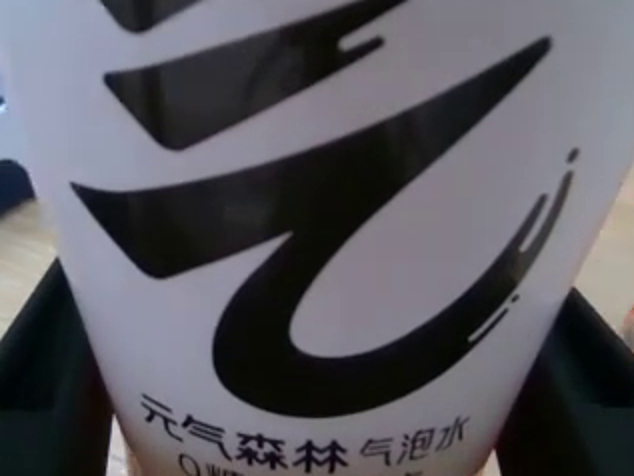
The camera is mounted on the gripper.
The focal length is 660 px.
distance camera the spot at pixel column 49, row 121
6.1 cm.
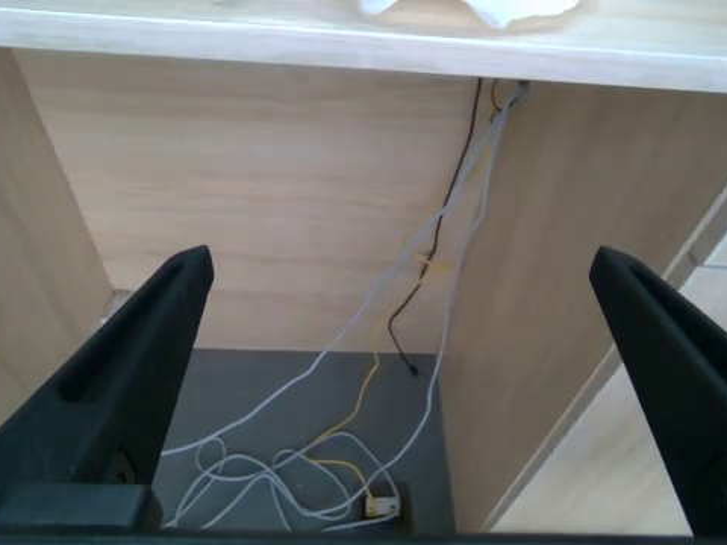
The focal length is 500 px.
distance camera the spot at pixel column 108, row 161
89.4 cm.
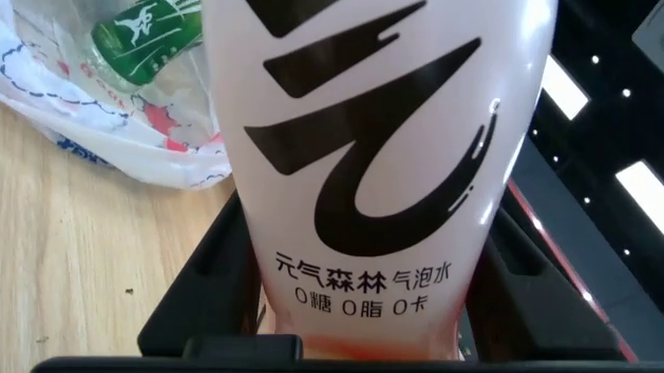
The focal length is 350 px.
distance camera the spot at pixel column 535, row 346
6.3 cm.
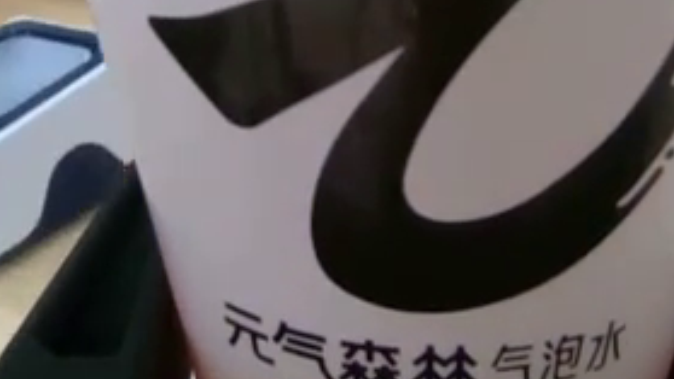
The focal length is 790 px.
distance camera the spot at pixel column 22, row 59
37.8 cm.
